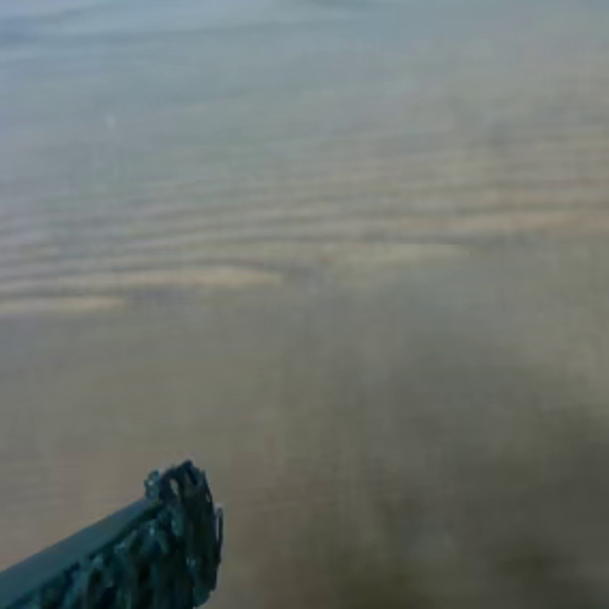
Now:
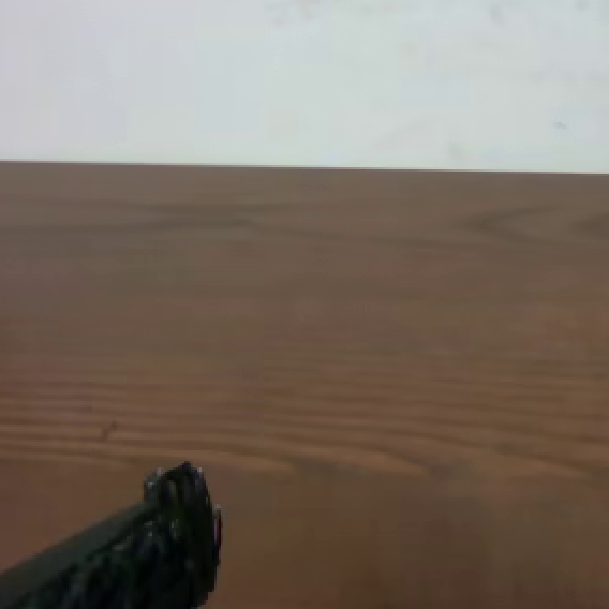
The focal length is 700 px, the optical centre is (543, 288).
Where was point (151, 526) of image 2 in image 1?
on the gripper
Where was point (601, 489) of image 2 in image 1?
[485, 262]
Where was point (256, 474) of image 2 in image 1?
[78, 317]
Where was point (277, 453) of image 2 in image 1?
[102, 289]
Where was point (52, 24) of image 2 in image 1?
out of view
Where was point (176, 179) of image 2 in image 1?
out of view
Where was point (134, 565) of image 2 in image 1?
on the gripper
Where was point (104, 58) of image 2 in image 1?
out of view
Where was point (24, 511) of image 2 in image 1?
out of view
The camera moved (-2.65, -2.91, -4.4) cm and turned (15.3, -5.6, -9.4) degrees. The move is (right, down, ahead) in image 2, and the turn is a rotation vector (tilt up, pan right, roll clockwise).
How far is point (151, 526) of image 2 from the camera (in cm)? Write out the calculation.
Match in image 1: it moves with the camera, so can't triangulate
Estimated depth ≈ 8.5 cm
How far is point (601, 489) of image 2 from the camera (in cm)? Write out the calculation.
Match in image 1: (485, 262)
Lens distortion: small
With the camera's turn undone = (485, 262) rotated by (-15.3, 5.6, 9.4) degrees = (543, 447)
Parallax in x = 543 - 601 = -58 px
Pixels from centre = 543 - 543 = 0 px
Depth = (focal length × move right - pixels from centre × move ahead) / parallax = (700 × (-2.65) - 0 × (-4.4)) / (-58) = (-1855 - 0) / (-58) = -1855 / (-58) = 32.0 cm
